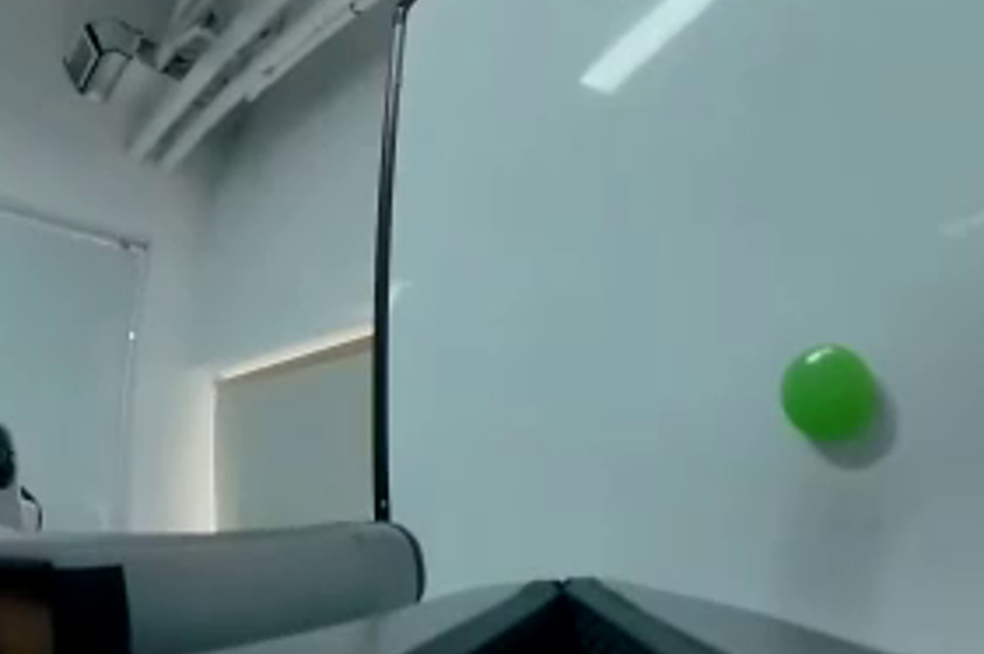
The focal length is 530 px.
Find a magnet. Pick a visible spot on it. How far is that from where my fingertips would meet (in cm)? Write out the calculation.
Where the fingertips would meet: pixel (521, 583), depth ≈ 10.7 cm
Magnet: pixel (835, 389), depth ≈ 15.1 cm
Ahead = object depth − fingertip depth = 15.1 − 10.7 = 4.4 cm
Right of the fingertips ≈ 9.3 cm
Down from the fingertips ≈ -3.6 cm
Distance = √(ahead² + right² + down²) = √(4.4² + 9.3² + (-3.6)²) = 10.9 cm
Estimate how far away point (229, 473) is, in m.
2.20
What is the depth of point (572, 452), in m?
0.23
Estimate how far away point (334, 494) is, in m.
1.75
